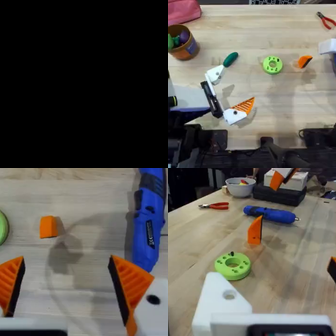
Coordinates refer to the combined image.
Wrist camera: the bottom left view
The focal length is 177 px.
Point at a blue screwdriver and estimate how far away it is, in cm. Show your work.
Pixel: (149, 216)
Opposite edges: (133, 218), (164, 220)
Apparent span = √((164 − 133)² + (220 − 218)²) = 31 px
Actual span ≈ 5.4 cm
Depth = focal length × actual span / apparent span = 177 × 5.4 / 31 = 30.8 cm
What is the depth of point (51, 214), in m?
0.36
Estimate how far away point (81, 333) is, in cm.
38.4
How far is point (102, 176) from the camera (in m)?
0.35
